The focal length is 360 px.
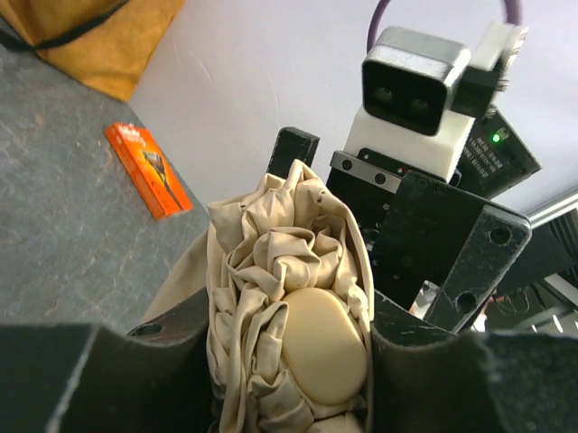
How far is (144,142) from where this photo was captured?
64.4cm

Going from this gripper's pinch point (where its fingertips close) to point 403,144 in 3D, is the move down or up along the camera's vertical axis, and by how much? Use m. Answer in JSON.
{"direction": "up", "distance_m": 0.058}

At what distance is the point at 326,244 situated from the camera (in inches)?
3.68

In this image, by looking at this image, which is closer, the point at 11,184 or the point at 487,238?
the point at 487,238

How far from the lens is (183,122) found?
76.6 cm

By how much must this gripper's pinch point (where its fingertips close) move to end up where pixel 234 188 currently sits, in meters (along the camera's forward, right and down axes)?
(0.661, -0.135, -0.085)

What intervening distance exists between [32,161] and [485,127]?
0.48 metres

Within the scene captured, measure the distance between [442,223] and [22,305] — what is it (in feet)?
1.20

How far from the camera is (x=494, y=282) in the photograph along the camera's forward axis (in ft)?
0.50

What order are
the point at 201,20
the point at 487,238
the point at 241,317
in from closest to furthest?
the point at 241,317
the point at 487,238
the point at 201,20

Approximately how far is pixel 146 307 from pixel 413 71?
1.449 ft

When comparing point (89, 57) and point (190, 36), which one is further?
point (190, 36)

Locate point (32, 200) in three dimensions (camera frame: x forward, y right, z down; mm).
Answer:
(393, -295, -19)

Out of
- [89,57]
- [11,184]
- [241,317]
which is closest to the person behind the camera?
[241,317]

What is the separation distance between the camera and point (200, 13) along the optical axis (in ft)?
2.29

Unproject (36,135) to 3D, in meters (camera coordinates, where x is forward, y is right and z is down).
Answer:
(0.448, -0.330, -0.105)

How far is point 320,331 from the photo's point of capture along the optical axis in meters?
0.07

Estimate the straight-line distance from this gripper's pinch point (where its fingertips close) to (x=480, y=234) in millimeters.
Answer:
86

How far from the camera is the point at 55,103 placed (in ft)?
1.69

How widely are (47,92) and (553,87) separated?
2.968 ft

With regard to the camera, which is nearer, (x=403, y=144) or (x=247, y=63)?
(x=403, y=144)

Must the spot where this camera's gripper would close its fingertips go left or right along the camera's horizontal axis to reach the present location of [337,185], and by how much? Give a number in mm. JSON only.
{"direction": "right", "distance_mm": 27}

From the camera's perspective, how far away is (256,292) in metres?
0.08

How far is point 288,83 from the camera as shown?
28.97 inches

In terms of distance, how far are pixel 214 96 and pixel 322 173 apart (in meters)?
0.29

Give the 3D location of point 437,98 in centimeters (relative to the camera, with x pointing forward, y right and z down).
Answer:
(15.6, 6.3, -5.3)

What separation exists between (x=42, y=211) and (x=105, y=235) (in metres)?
0.08
